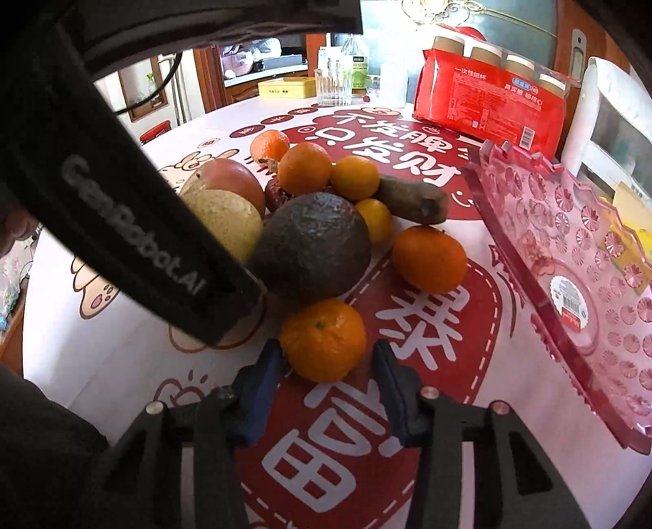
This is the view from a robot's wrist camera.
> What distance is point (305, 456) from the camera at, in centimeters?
9.6 centimeters
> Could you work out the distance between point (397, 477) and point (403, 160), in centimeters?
30.2 centimeters
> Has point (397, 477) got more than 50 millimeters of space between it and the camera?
yes
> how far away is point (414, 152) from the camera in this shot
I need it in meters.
0.279 meters
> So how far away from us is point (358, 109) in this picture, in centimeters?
41.7 centimeters
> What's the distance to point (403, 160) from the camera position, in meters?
0.264 meters
